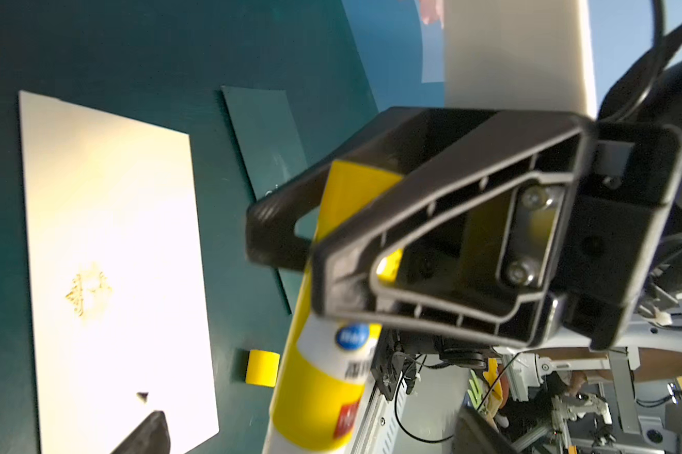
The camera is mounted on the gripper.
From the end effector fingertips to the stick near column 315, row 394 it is 0.3 cm.
